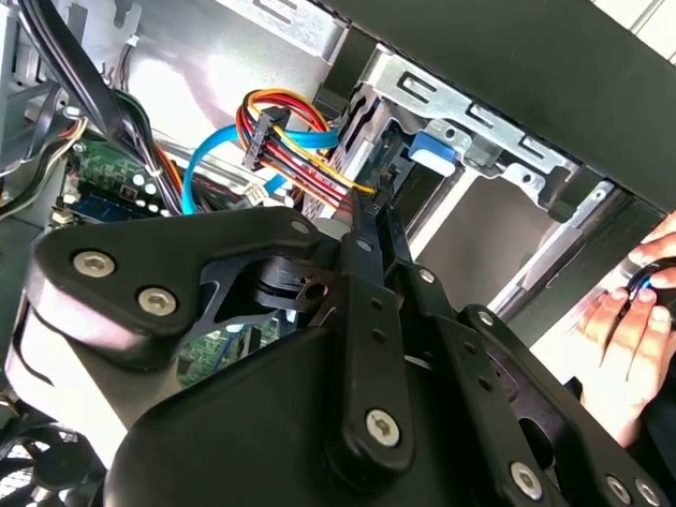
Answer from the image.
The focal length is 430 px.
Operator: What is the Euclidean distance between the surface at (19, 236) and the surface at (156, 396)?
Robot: 325 mm
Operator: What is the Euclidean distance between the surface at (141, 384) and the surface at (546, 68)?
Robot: 132 mm
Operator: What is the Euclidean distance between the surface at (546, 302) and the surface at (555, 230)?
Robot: 29 mm
